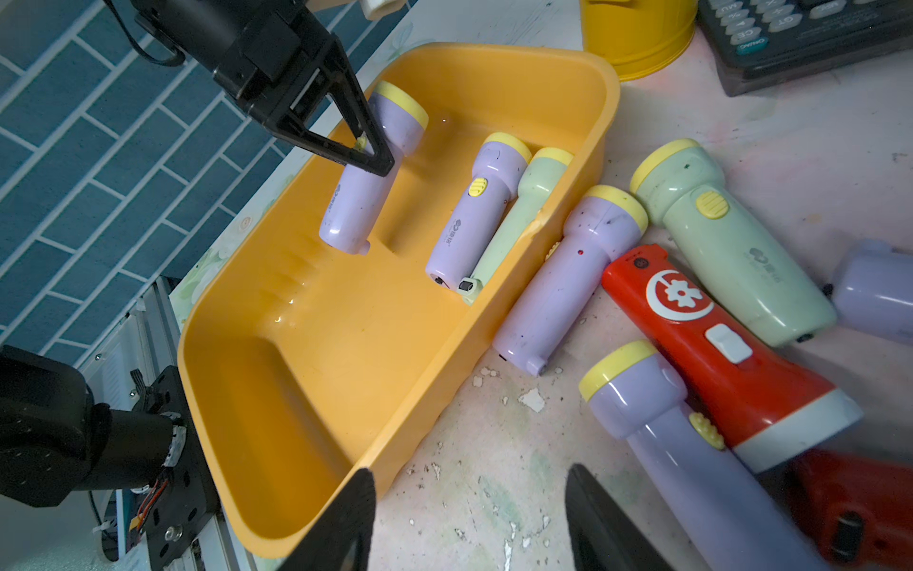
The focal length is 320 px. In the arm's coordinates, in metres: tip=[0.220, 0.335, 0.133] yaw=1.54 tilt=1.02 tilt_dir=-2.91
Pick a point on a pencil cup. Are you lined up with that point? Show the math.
Pencil cup: pixel (637, 39)
Spot straight below the gripper: (542, 483)
Offset right in the picture ≈ 0.119 m
Offset up in the picture ≈ 0.294 m
Picture right, in the arm's axes = (cos(yaw), sin(yaw)) = (cos(1.54), sin(1.54)) = (0.031, 1.000)
Picture up, in the arm's axes = (-sin(yaw), cos(yaw)) = (-1.000, 0.031)
Move = offset right × picture right + offset up × picture up = 0.119 × (0.031, 1.000) + 0.294 × (-1.000, 0.031) = (-0.290, 0.128) m
Target = tip + move = (0.220, 0.335) + (-0.290, 0.128) = (-0.070, 0.463) m
Distance to move = √((-0.290)² + 0.128²) = 0.317 m
Lined up (within 0.02 m)? 0.317 ≥ 0.02, so no
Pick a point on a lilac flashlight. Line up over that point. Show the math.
Lilac flashlight: pixel (358, 202)
Spot straight below the gripper: (542, 483)
Offset right in the picture ≈ -0.105 m
Offset up in the picture ≈ 0.177 m
Picture right, in the arm's axes = (cos(yaw), sin(yaw)) = (cos(1.54), sin(1.54)) = (0.031, 1.000)
Picture up, in the arm's axes = (-sin(yaw), cos(yaw)) = (-1.000, 0.031)
Move = offset right × picture right + offset up × picture up = -0.105 × (0.031, 1.000) + 0.177 × (-1.000, 0.031) = (-0.180, -0.100) m
Target = tip + move = (0.220, 0.335) + (-0.180, -0.100) = (0.040, 0.235) m
Distance to move = √((-0.180)² + (-0.100)²) = 0.206 m
Already lined up (within 0.02 m)? 0.206 ≥ 0.02, so no
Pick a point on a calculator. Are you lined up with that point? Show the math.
Calculator: pixel (810, 34)
Spot straight below the gripper: (542, 483)
Offset right in the picture ≈ 0.210 m
Offset up in the picture ≈ 0.244 m
Picture right, in the arm's axes = (cos(yaw), sin(yaw)) = (cos(1.54), sin(1.54)) = (0.031, 1.000)
Picture up, in the arm's axes = (-sin(yaw), cos(yaw)) = (-1.000, 0.031)
Move = offset right × picture right + offset up × picture up = 0.210 × (0.031, 1.000) + 0.244 × (-1.000, 0.031) = (-0.237, 0.218) m
Target = tip + move = (0.220, 0.335) + (-0.237, 0.218) = (-0.017, 0.553) m
Distance to move = √((-0.237)² + 0.218²) = 0.322 m
Lined up (within 0.02 m)? 0.322 ≥ 0.02, so no
